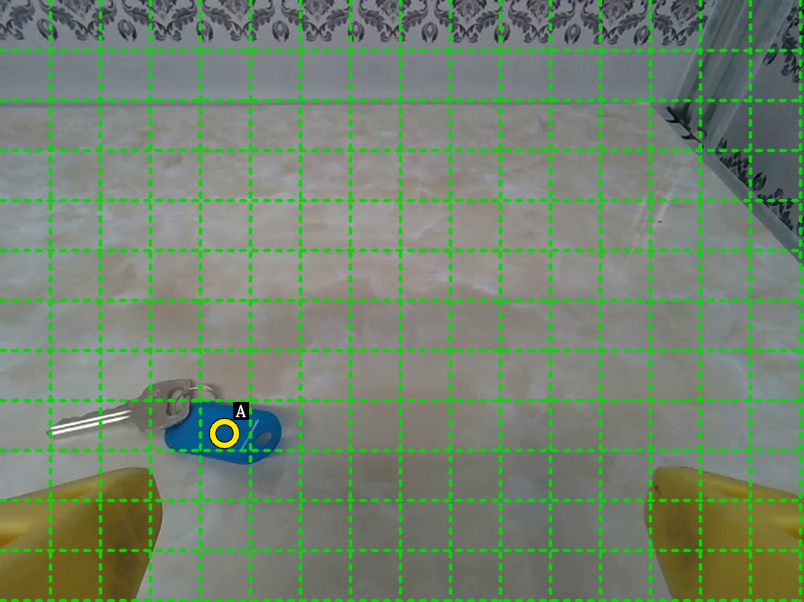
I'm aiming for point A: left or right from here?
left
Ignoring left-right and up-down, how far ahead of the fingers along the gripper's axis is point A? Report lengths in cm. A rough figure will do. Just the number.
7
